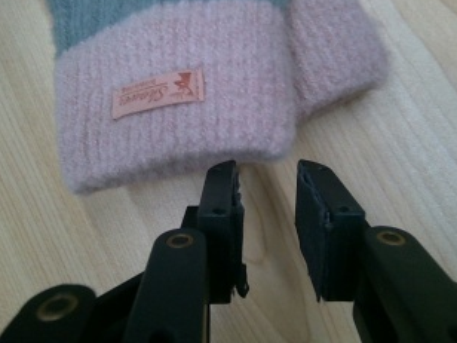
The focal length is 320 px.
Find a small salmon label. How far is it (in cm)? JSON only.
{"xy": [158, 95], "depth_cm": 10.1}
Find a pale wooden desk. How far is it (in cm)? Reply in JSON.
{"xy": [444, 134], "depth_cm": 12.2}
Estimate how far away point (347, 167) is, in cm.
12.5
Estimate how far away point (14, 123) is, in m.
0.139
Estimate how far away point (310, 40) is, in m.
0.112
